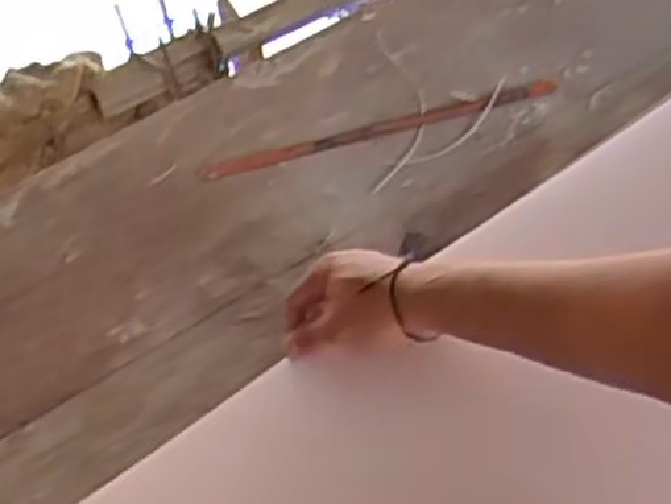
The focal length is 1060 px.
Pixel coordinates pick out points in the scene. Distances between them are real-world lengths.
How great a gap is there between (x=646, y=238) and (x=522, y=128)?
0.142 m

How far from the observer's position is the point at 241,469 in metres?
0.707

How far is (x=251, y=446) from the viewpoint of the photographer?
2.332 feet

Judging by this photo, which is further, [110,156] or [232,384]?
[110,156]

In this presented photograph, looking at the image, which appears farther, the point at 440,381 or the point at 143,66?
the point at 143,66

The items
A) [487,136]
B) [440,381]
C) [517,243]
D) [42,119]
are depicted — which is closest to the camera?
[440,381]

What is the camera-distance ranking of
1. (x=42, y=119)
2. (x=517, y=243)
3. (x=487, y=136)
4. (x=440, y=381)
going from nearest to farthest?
(x=440, y=381)
(x=517, y=243)
(x=487, y=136)
(x=42, y=119)

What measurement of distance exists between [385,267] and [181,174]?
23.4 centimetres

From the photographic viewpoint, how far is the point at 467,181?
84.2cm

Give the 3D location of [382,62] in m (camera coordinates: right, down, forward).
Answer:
(0.041, -0.162, 0.906)

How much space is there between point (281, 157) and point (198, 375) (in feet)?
0.655

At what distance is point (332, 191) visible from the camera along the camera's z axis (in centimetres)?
83.8

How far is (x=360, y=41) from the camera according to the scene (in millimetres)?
918

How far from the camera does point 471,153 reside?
0.852m

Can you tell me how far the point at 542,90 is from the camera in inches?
34.57

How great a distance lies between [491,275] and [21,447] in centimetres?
34.9

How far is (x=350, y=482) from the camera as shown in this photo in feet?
2.312

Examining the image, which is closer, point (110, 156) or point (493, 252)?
point (493, 252)

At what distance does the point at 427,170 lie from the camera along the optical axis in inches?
33.27

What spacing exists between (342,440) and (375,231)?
0.598ft

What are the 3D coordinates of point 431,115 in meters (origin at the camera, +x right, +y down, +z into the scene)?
(0.079, -0.112, 0.874)

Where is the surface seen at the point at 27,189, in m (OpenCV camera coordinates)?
(-0.253, -0.051, 0.858)

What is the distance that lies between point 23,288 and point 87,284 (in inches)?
2.01
